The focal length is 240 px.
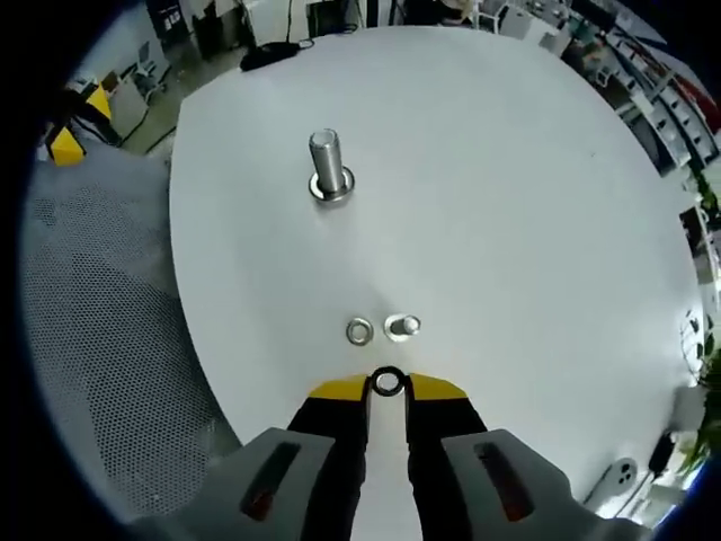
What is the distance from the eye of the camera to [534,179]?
0.693 ft

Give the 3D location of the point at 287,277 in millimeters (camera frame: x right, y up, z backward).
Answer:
(-68, -4, -171)

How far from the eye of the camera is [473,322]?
0.169 m

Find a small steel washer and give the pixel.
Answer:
[388,381]

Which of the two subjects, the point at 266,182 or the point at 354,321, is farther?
the point at 266,182

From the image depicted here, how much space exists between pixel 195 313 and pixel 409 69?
399 mm

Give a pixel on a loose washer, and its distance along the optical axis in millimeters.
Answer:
(361, 329), 164 millimeters

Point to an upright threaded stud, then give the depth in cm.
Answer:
[328,165], 14.4 cm

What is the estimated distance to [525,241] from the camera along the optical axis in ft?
0.623

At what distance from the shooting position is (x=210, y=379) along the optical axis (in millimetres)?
145

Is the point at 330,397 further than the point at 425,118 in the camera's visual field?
No

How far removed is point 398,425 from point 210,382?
0.154m

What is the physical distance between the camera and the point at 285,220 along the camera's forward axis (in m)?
0.182

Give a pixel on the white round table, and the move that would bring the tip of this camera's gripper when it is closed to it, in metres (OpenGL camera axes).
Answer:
[507,203], offset (0.112, 0.121, -0.071)

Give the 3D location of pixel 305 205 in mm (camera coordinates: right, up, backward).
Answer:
(-60, 55, -187)

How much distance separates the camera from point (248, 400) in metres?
0.145

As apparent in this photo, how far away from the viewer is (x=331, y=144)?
0.421 feet

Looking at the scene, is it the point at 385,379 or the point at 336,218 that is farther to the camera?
the point at 336,218

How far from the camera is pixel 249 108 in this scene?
0.728 ft

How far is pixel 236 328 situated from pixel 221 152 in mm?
195

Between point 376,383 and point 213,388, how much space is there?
0.462 ft
